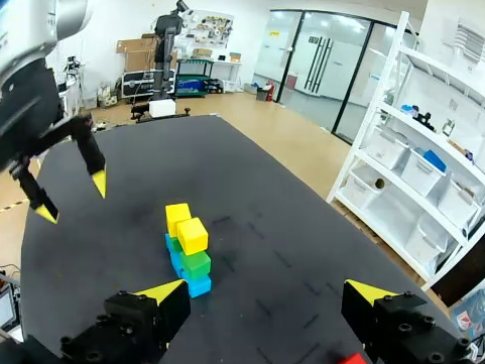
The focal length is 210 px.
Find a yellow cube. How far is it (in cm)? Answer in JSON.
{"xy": [192, 233], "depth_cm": 23.6}
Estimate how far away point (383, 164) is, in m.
1.35
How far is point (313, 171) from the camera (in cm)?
219.4
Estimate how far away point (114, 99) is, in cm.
257.4
